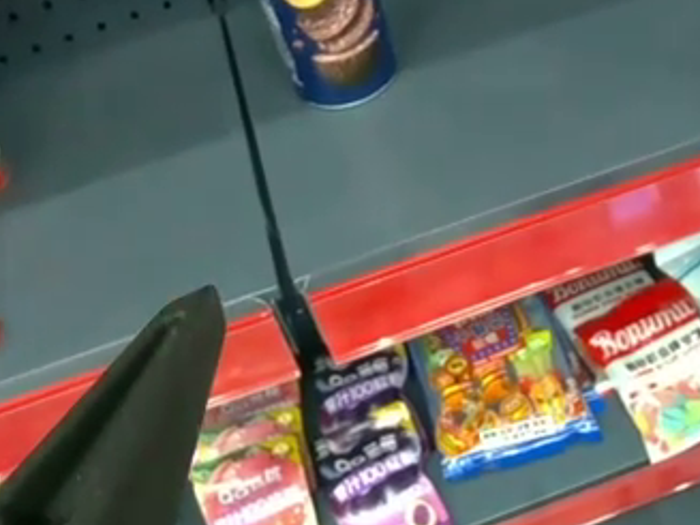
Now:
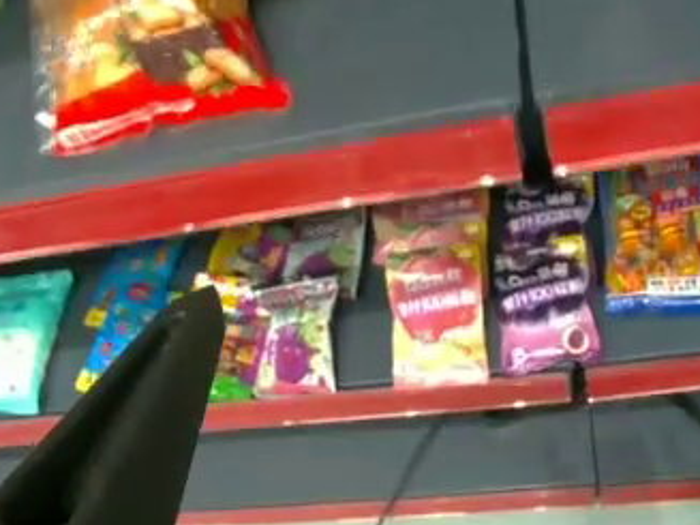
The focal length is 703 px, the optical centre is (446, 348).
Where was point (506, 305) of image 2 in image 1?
[337, 495]
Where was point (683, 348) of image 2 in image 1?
[535, 497]
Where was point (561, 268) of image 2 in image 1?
[389, 441]
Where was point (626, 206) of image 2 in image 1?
[441, 362]
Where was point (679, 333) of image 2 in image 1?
[527, 482]
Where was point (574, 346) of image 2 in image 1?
[421, 523]
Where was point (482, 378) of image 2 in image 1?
out of view
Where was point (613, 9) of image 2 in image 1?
[365, 176]
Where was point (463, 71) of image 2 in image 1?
[209, 266]
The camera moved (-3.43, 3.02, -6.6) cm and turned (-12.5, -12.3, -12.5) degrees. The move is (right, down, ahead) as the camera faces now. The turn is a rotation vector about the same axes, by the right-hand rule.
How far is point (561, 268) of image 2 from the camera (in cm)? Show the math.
Same point in image 1: (389, 441)
Lens distortion: small
Without the rotation = (389, 441) rotated by (12.5, 12.3, 12.5) degrees = (538, 290)
Parallax in x = 538 - 561 = -23 px
Pixels from centre = 538 - 446 = 92 px
Depth = (focal length * move right - pixels from centre * move ahead) / parallax = (703 * (-3.43) - 92 * (-6.6)) / (-23) = (-2411.29 - (-607.2)) / (-23) = -1804.09 / (-23) = 78.4 cm
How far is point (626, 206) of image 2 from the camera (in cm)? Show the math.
Same point in image 1: (441, 362)
Lens distortion: small
Without the rotation = (441, 362) rotated by (12.5, 12.3, 12.5) degrees = (609, 222)
Parallax in x = 609 - 626 = -17 px
Pixels from centre = 609 - 446 = 163 px
Depth = (focal length * move right - pixels from centre * move ahead) / parallax = (703 * (-3.43) - 163 * (-6.6)) / (-17) = (-2411.29 - (-1075.8)) / (-17) = -1335.49 / (-17) = 78.6 cm
